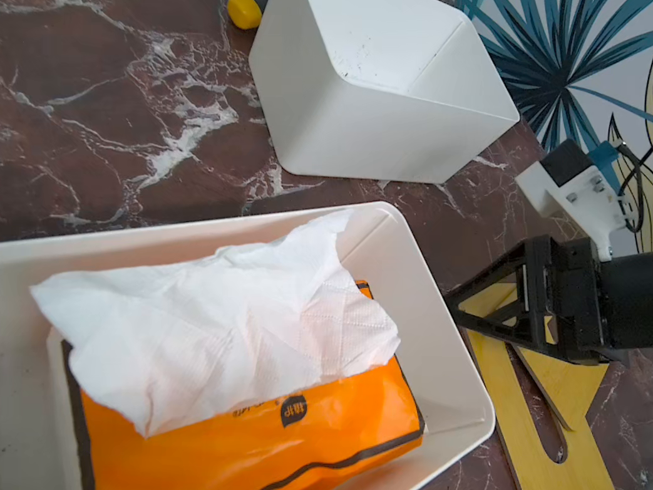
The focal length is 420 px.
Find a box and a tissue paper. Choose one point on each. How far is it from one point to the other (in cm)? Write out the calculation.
Box: pixel (441, 106), depth ≈ 32.0 cm
Tissue paper: pixel (198, 339), depth ≈ 15.7 cm
Difference in the image plane ≈ 20.1 cm
Depth difference = 32.0 - 15.7 = 16.3 cm
Total distance = √(difference in the image plane² + depth difference²) = √(20.1² + 16.3²) = 25.9 cm
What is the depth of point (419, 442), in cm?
21.4
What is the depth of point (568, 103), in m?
0.652
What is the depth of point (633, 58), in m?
0.578
